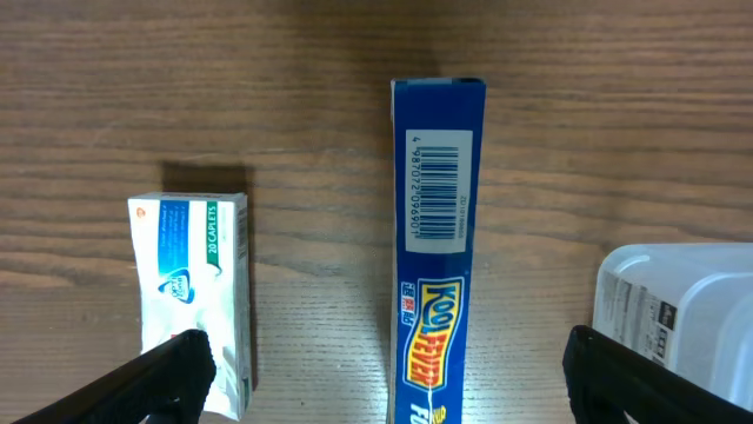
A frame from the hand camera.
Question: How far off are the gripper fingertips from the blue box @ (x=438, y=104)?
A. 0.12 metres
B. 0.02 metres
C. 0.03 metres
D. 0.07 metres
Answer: D

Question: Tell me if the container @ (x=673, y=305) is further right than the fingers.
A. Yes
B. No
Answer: A

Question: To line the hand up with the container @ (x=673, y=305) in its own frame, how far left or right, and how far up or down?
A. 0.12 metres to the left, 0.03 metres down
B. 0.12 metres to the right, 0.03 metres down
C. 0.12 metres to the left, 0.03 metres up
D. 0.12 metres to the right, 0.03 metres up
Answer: B

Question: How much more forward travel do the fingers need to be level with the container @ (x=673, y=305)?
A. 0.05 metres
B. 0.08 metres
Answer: A

